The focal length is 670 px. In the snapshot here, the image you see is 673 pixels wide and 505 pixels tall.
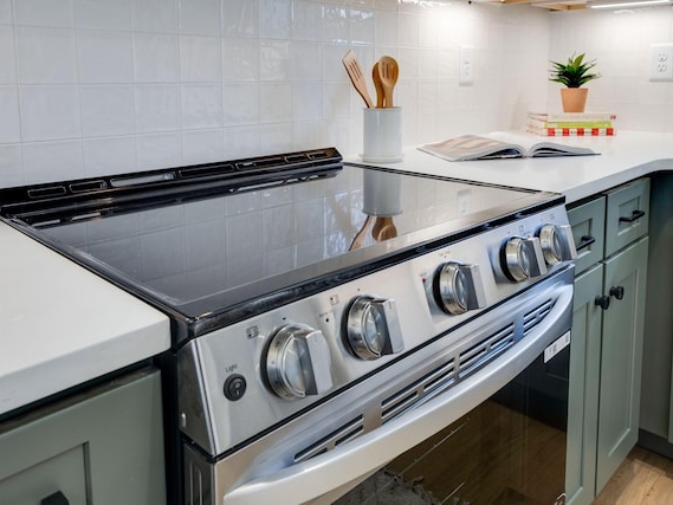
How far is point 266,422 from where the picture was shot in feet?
2.20

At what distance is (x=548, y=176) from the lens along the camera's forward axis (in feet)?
4.60

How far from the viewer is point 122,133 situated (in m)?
1.23

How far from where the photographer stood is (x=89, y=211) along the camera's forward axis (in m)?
1.10

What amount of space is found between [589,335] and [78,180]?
3.64 ft

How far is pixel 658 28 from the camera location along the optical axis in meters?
2.20

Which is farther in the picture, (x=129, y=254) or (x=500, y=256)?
(x=500, y=256)

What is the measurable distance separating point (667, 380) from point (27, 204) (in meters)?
1.63

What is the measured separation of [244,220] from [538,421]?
65 cm

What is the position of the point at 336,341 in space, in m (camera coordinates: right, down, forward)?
(0.00, 0.10, 0.74)

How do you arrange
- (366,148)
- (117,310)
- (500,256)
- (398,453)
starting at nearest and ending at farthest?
(117,310), (398,453), (500,256), (366,148)

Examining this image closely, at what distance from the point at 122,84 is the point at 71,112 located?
0.11 metres

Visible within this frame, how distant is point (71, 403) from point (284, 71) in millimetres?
1067

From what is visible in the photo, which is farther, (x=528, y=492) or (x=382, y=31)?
(x=382, y=31)

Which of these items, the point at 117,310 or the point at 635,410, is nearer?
the point at 117,310

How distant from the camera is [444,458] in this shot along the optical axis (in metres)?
0.97

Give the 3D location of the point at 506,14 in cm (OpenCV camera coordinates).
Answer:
(56, -78, 220)

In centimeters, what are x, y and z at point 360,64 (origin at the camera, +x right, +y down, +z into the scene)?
(6, -48, 169)

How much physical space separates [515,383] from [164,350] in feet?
2.18

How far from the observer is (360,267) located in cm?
79

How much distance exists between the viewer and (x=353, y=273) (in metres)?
0.78

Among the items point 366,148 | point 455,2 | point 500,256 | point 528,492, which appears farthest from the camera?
point 455,2

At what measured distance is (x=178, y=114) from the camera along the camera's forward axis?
131cm
